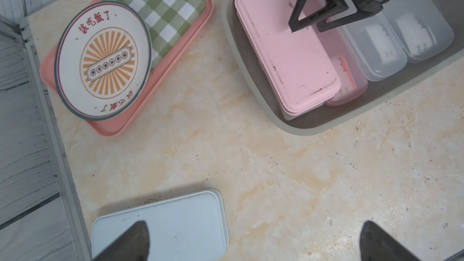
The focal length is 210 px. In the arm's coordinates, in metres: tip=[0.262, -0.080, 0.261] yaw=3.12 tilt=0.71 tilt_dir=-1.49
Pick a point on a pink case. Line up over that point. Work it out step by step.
Pink case: pixel (296, 64)
Going straight down, the gripper lands at: (260, 176)
Offset right in the picture ≈ 0.057 m
Offset up in the picture ≈ 0.151 m
Picture right, in the arm's axes = (cos(yaw), sin(yaw)) = (cos(3.12), sin(3.12)) = (-1.000, 0.022)
Picture up, in the arm's axes = (-sin(yaw), cos(yaw)) = (-0.022, -1.000)
Move = offset right · picture right + offset up · picture up = 0.057 · (-1.000, 0.022) + 0.151 · (-0.022, -1.000) = (-0.060, -0.150) m
Target = tip + move = (0.262, -0.080) + (-0.060, -0.150) = (0.202, -0.230) m
Distance to move = √((-0.060)² + (-0.150)²) = 0.162 m
Lined up to begin with (within 0.02 m)? 0.162 ≥ 0.02, so no
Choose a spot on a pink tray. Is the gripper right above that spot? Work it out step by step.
Pink tray: pixel (110, 127)
Going straight down, the gripper lands at: (260, 176)
Offset right in the picture ≈ -0.264 m
Offset up in the picture ≈ 0.076 m
Picture right, in the arm's axes = (cos(yaw), sin(yaw)) = (cos(3.12), sin(3.12)) = (-1.000, 0.022)
Picture up, in the arm's axes = (-sin(yaw), cos(yaw)) = (-0.022, -1.000)
Move = offset right · picture right + offset up · picture up = -0.264 · (-1.000, 0.022) + 0.076 · (-0.022, -1.000) = (0.262, -0.082) m
Target = tip + move = (0.262, -0.080) + (0.262, -0.082) = (0.524, -0.162) m
Distance to move = √(0.262² + (-0.082)²) = 0.275 m
Lined up (within 0.02 m)? 0.275 ≥ 0.02, so no
